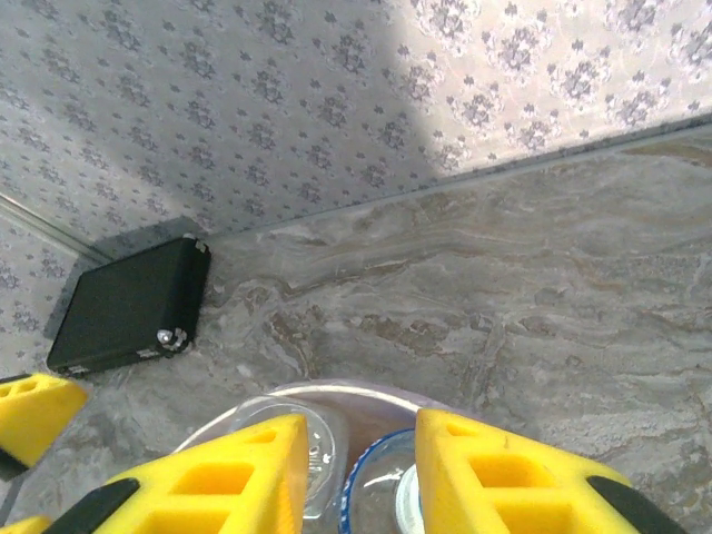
Prompt: camera to pixel (180, 39) distance pls
Roughly is fine.
Response: 50cm

Prompt: camera to pixel (658, 89) distance pls
Roughly is fine.
Response: 49cm

Prompt: camera to pixel (622, 282) distance pls
Roughly is fine.
Response: 46cm

Prompt: camera to pixel (68, 325) distance pls
Roughly is fine.
Response: 79cm

Prompt: camera to pixel (594, 129) distance pls
Roughly is fine.
Response: 55cm

Prompt: camera to pixel (597, 438) distance pls
Roughly is fine.
Response: 40cm

Prompt: the camera and pixel (295, 164) more than 100cm apart? Write 1 for yes and 0 for no.
Response: 0

